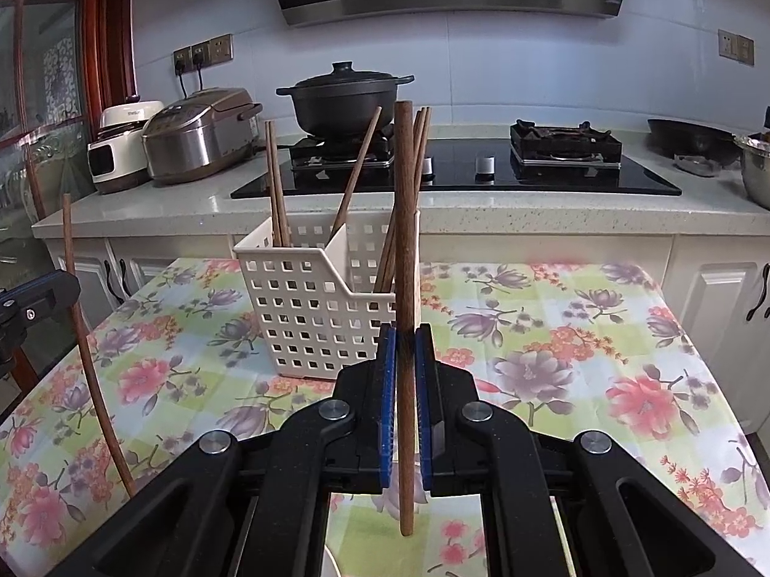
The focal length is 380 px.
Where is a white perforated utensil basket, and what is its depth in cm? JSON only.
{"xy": [317, 310], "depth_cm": 31.0}
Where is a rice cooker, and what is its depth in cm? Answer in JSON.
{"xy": [119, 163], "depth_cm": 82.9}
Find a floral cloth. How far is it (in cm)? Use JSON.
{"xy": [573, 349], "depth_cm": 36.3}
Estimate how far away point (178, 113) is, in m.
0.76
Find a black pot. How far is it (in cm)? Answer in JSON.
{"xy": [334, 105], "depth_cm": 69.5}
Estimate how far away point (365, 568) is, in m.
0.18
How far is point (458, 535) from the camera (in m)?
0.20
